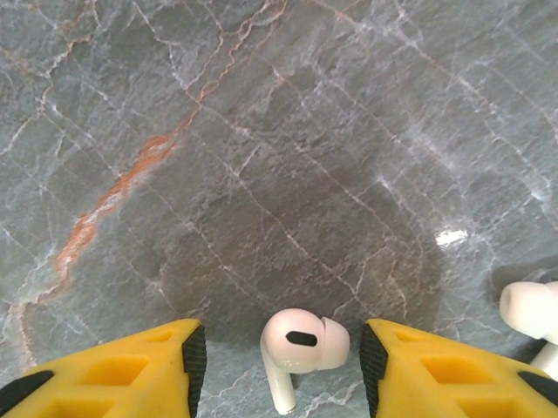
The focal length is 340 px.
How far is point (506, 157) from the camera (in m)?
0.078
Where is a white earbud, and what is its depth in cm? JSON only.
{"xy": [301, 342], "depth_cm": 8.1}
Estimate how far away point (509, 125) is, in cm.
7.6
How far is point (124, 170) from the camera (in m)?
0.089
